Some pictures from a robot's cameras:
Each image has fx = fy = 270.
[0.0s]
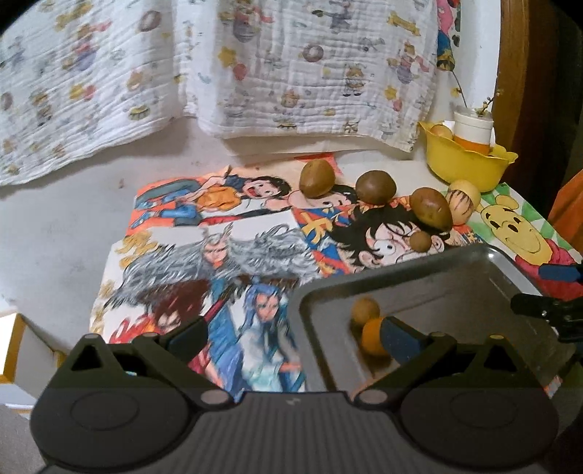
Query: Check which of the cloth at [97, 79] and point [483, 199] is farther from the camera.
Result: point [483, 199]
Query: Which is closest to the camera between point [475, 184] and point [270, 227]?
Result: point [270, 227]
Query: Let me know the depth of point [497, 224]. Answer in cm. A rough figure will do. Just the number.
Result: 38
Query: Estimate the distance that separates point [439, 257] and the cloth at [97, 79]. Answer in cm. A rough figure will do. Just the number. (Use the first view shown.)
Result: 55
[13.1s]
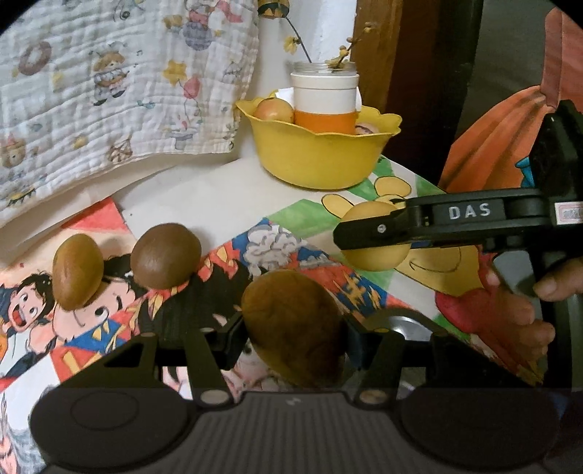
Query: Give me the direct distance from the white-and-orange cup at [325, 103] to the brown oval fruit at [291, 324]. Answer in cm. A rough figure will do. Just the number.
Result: 26
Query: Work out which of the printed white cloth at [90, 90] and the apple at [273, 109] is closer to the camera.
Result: printed white cloth
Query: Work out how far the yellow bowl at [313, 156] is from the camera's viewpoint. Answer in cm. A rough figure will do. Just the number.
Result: 28
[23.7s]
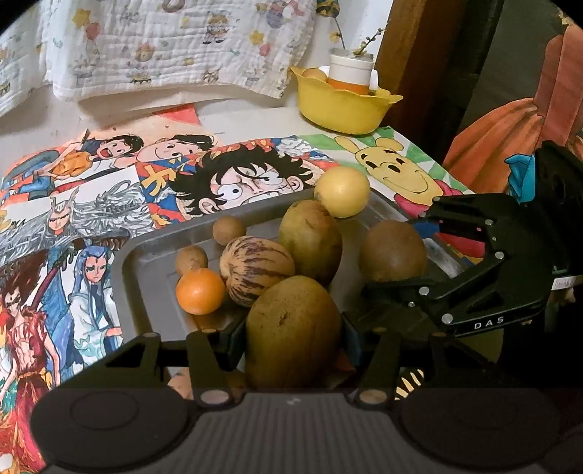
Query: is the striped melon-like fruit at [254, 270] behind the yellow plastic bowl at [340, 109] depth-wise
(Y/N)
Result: N
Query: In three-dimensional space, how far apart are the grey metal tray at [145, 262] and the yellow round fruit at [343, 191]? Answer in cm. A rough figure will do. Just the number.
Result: 20
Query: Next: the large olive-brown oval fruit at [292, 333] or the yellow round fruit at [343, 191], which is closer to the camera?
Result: large olive-brown oval fruit
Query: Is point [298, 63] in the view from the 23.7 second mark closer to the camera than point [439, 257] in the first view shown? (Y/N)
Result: N
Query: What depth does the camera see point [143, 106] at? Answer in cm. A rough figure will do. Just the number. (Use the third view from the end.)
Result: 31
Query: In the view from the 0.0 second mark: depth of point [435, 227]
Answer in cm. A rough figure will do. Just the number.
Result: 34
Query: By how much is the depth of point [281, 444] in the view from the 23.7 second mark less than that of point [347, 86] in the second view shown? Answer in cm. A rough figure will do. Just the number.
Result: 22
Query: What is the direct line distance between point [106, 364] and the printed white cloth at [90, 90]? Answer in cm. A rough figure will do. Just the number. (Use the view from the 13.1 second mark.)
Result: 26
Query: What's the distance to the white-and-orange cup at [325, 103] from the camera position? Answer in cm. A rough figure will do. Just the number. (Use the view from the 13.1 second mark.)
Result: 28
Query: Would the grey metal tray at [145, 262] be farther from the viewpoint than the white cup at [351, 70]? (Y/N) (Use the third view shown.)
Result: N
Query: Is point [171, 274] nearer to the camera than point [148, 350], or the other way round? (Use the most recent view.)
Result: point [148, 350]
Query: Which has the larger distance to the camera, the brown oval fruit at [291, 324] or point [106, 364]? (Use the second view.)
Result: brown oval fruit at [291, 324]
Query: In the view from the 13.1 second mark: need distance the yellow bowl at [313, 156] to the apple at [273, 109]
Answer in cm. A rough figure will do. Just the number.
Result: 9
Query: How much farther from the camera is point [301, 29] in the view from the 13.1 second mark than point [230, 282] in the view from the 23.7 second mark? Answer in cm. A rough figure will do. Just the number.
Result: 16
